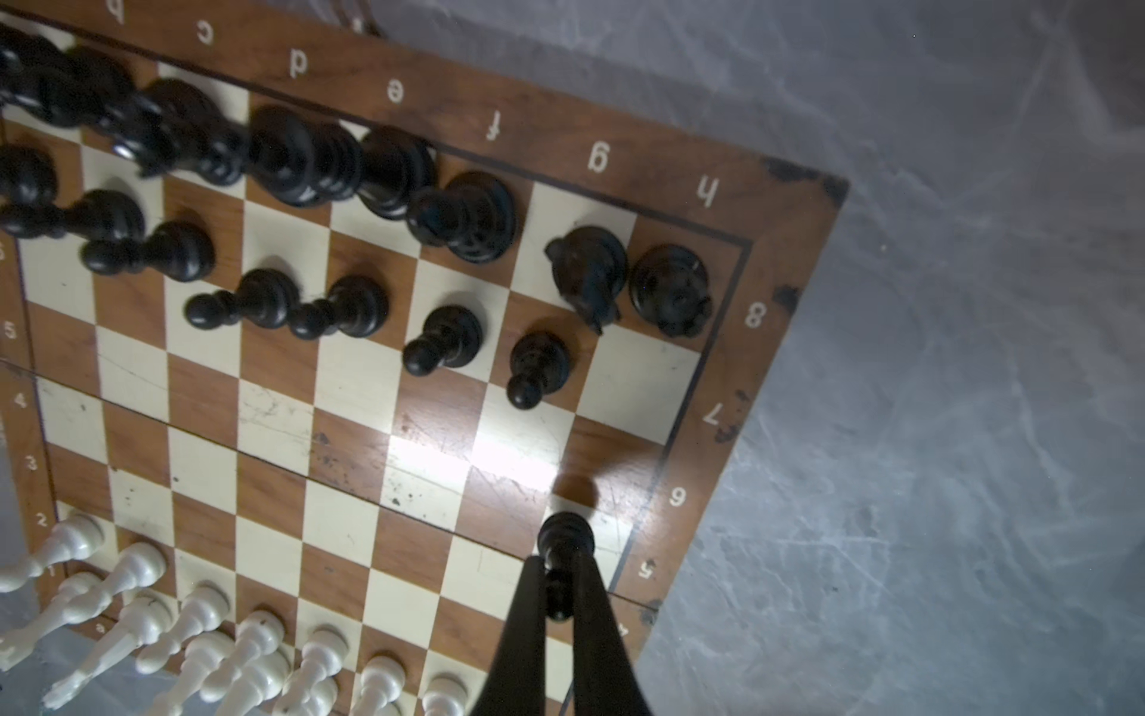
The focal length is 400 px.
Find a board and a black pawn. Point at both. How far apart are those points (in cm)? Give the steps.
Board: at (355, 490), depth ≈ 12.9 cm
Black pawn: at (447, 344), depth ≈ 9.6 cm
Gap across the image ≈ 5.9 cm
Depth gap = 12.9 - 9.6 = 3.3 cm
Total distance = √(gap across the image² + depth gap²) = √(5.9² + 3.3²) = 6.8 cm
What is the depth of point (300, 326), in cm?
8.9
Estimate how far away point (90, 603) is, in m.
0.135
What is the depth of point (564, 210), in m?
0.097
